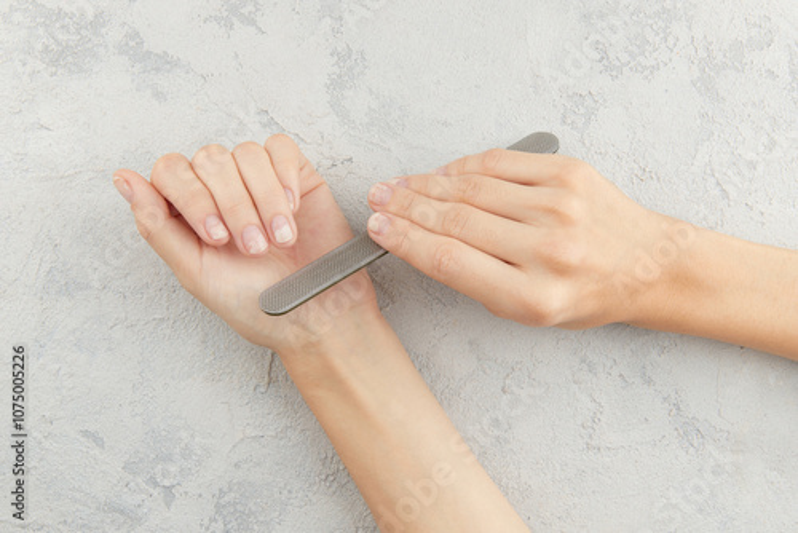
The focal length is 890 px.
### From end to end, how long is the nail file at column 356, row 251?
Options: 9 cm | 17 cm
17 cm

### Depth reading at the nail file at column 356, row 251?
Options: 83 cm | 274 cm | 46 cm | 151 cm
46 cm

